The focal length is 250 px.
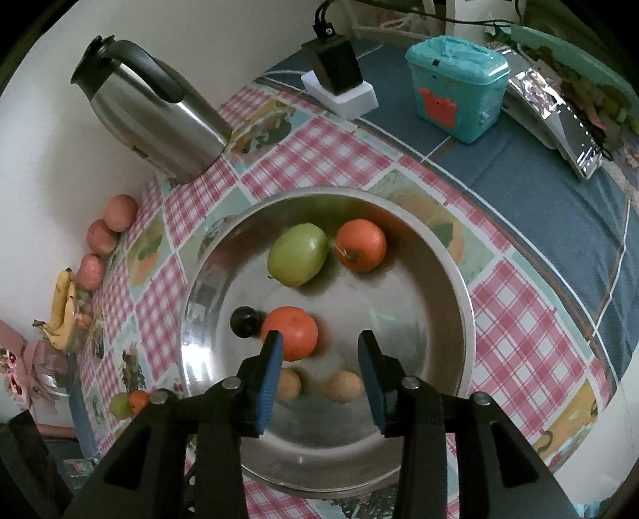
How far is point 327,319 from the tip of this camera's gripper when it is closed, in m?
0.059

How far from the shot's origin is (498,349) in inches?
5.21

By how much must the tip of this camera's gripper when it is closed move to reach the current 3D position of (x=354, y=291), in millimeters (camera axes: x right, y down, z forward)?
(26, -23, 57)

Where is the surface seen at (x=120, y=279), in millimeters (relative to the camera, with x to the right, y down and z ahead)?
(-359, 9, 337)

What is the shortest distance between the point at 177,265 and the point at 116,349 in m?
0.223

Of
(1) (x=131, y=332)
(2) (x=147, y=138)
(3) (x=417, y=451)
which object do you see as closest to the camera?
(3) (x=417, y=451)

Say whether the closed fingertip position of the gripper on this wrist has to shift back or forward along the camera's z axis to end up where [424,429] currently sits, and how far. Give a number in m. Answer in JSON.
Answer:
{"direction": "back", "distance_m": 0.076}

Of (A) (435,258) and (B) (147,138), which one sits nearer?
(A) (435,258)

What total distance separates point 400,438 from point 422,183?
202 millimetres

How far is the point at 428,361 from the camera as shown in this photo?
0.147m

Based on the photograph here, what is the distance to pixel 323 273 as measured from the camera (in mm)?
199

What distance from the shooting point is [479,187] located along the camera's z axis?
0.553 feet

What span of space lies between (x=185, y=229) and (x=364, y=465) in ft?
1.062

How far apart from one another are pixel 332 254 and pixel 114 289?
0.419 meters

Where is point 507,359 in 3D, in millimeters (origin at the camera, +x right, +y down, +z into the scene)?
(134, 60, 127)

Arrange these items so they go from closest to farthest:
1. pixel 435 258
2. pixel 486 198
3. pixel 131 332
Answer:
pixel 435 258
pixel 486 198
pixel 131 332

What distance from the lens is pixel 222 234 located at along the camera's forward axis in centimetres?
20.8

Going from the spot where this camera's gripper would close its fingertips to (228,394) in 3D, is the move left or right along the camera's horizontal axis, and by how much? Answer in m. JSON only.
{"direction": "left", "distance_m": 0.031}

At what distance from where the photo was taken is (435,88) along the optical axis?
0.483 ft

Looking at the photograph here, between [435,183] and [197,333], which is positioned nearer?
[435,183]

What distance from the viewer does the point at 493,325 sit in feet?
0.456

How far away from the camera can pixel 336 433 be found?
0.159 meters

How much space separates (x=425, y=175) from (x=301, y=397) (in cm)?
21.5

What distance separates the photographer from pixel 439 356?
0.459 feet

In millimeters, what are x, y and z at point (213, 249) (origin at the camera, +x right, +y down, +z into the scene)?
(-95, -23, 208)

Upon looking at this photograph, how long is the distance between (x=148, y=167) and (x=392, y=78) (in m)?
0.472
